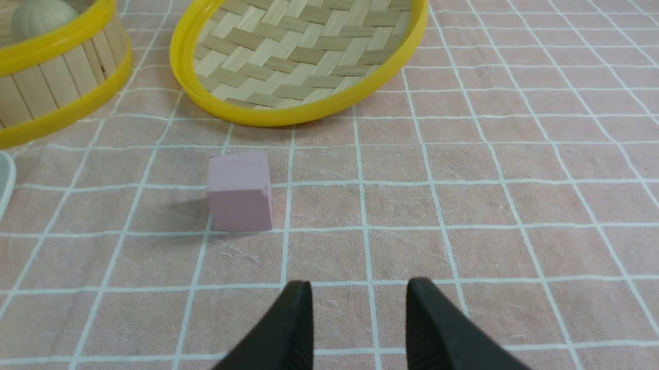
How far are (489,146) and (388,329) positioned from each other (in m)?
0.174

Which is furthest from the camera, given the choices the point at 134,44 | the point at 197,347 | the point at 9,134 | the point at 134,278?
the point at 134,44

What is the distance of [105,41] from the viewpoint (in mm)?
372

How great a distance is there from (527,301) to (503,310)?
0.049ft

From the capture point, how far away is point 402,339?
23.5 centimetres

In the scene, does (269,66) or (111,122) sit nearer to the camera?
(111,122)

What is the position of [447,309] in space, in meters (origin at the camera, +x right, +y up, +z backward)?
(0.023, -0.024, -0.098)

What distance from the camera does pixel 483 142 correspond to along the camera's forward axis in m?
0.350

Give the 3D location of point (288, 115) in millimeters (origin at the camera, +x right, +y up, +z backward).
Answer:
(-38, 57, -341)

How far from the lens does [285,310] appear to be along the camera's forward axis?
0.097 metres

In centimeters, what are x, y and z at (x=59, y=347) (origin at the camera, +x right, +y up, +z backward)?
(-13.8, -7.6, -23.1)

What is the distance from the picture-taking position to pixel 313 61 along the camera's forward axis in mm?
396

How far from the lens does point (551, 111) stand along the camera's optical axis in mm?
381

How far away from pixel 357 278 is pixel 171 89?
0.246 meters

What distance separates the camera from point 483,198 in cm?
30.8

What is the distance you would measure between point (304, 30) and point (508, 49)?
0.199 m

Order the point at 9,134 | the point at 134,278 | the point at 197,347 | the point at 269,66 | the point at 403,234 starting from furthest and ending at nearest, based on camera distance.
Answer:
the point at 269,66 > the point at 9,134 > the point at 403,234 > the point at 134,278 > the point at 197,347

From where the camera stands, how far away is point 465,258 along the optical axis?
272 millimetres

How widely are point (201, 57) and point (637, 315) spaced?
14.80 inches

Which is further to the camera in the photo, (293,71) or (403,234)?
(293,71)

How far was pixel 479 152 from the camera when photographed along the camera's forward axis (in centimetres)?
34.2

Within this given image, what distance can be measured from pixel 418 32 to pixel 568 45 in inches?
7.74

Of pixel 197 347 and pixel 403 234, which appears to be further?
pixel 403 234
